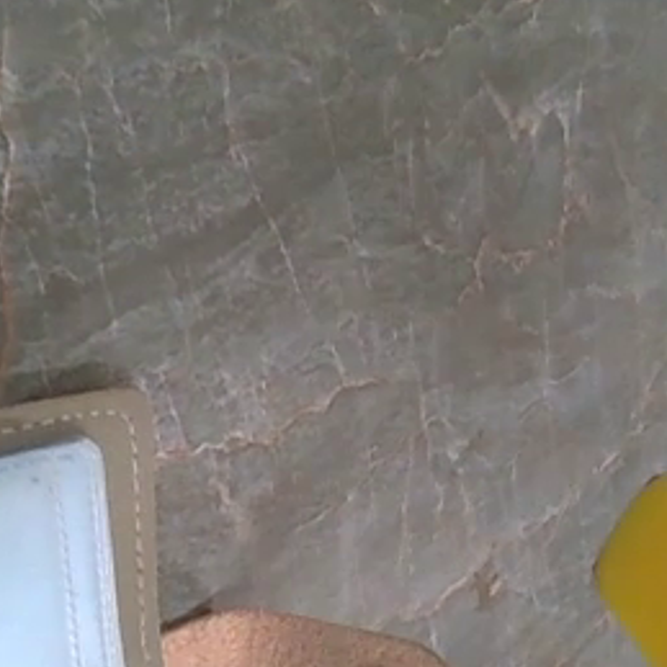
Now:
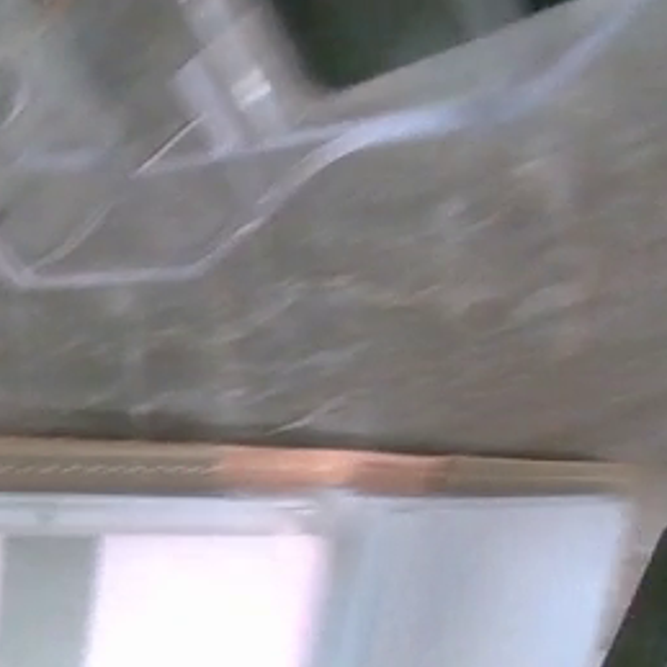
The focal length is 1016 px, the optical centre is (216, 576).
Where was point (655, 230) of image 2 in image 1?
out of view
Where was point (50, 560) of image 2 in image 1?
out of view
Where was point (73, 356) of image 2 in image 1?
out of view
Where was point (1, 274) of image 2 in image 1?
out of view
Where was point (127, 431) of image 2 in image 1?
out of view
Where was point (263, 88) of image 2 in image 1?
out of view
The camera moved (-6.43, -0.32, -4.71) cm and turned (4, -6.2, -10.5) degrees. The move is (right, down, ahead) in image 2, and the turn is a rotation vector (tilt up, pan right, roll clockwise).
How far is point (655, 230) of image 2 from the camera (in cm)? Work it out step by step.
Same point in image 1: out of view, so can't triangulate
Depth by eye ≈ 18.2 cm
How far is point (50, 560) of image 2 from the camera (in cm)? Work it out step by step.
Same point in image 1: out of view, so can't triangulate
Depth by eye ≈ 12.3 cm
